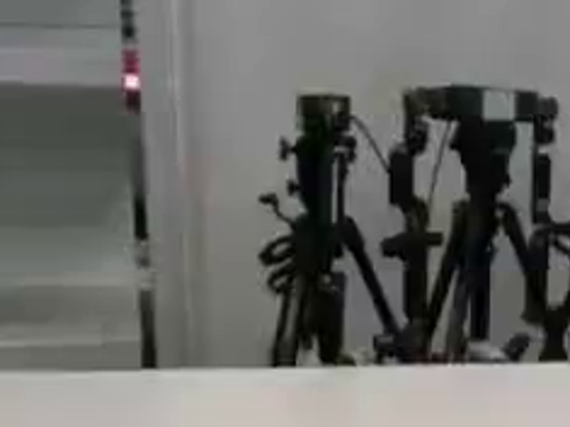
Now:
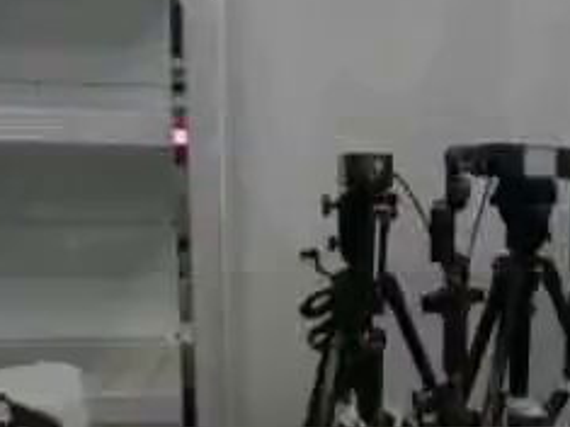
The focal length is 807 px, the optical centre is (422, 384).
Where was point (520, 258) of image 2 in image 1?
[480, 202]
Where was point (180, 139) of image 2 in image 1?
[132, 83]
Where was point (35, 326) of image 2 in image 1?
out of view
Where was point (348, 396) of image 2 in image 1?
[309, 342]
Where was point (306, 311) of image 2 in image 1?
[266, 258]
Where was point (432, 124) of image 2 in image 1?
[389, 64]
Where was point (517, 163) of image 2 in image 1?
[477, 106]
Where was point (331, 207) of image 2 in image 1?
[288, 151]
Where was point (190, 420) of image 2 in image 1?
[152, 367]
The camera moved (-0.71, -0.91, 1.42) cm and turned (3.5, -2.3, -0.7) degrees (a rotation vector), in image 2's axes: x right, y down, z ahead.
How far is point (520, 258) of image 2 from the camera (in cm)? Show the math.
Match in image 1: (480, 202)
Lens distortion: small
With the camera's turn undone = (480, 202) rotated by (-3.5, 2.3, 0.7) degrees = (514, 254)
Shift in x = 514 - 520 = -6 px, too small to triangulate
Depth ≈ 128.1 cm
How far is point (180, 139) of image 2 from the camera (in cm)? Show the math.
Match in image 1: (132, 83)
Lens distortion: small
With the camera's turn undone = (132, 83) rotated by (-3.5, 2.3, 0.7) degrees = (177, 138)
Shift in x = 177 - 180 = -3 px, too small to triangulate
Depth ≈ 91.6 cm
